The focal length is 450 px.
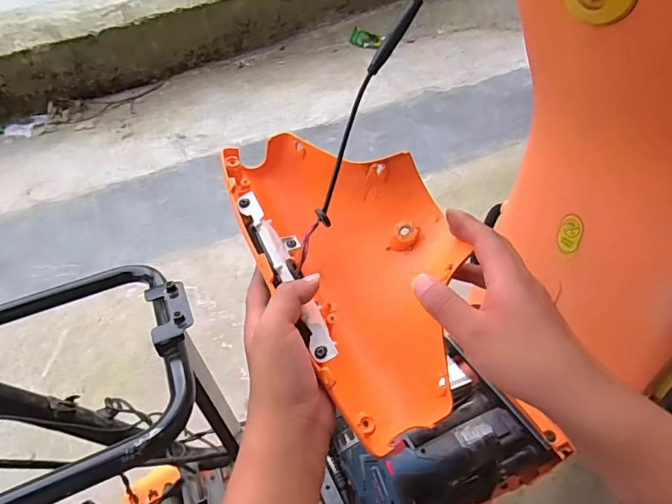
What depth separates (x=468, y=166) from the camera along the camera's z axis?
4.946ft

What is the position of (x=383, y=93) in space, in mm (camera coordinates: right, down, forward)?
(199, -670, 1903)

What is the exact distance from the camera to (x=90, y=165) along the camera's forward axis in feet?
5.19

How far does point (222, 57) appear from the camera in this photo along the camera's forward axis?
211.6 cm

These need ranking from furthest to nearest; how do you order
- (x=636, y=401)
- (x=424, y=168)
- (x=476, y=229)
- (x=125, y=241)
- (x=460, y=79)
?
(x=460, y=79)
(x=424, y=168)
(x=125, y=241)
(x=476, y=229)
(x=636, y=401)

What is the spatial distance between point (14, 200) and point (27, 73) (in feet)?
1.98

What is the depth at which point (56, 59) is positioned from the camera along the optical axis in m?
1.77

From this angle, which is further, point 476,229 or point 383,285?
point 383,285

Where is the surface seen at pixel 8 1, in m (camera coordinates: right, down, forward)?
(-1.447, -1.106, 1.993)

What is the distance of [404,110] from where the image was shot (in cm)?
180.0

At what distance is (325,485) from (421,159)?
1.22 meters

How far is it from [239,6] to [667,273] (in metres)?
2.05

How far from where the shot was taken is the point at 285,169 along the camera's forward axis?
1.509ft

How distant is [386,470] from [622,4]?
54.3 centimetres

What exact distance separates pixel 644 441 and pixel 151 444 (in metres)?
0.30

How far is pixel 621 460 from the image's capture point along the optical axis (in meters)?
0.27

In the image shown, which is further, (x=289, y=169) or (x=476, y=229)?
(x=289, y=169)

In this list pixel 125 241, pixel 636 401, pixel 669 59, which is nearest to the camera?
pixel 636 401

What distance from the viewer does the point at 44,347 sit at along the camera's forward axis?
1.06 metres

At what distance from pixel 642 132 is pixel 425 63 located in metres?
1.78

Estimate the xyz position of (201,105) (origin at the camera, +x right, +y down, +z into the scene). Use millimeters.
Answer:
(-560, -610, 1872)

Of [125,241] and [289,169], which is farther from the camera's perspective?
[125,241]

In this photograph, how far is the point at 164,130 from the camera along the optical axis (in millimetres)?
1745
